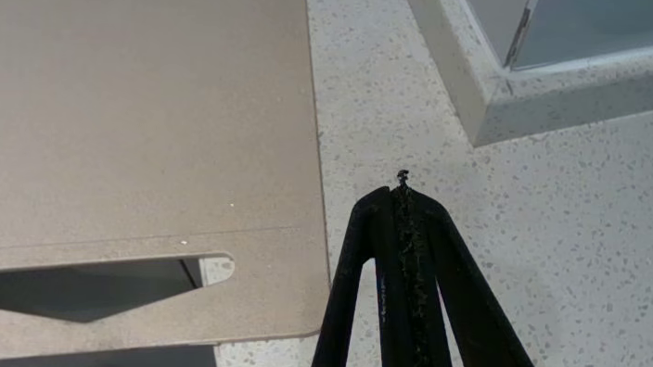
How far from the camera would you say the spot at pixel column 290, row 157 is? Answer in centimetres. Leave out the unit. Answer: 36.5
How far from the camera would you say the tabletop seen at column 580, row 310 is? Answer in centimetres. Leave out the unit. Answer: 31.0
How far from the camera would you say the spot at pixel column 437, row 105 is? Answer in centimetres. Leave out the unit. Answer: 38.3
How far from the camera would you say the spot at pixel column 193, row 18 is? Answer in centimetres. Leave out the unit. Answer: 42.2
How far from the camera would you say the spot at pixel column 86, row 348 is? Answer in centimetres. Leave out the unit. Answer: 29.6
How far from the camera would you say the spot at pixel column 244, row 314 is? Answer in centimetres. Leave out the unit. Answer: 31.1
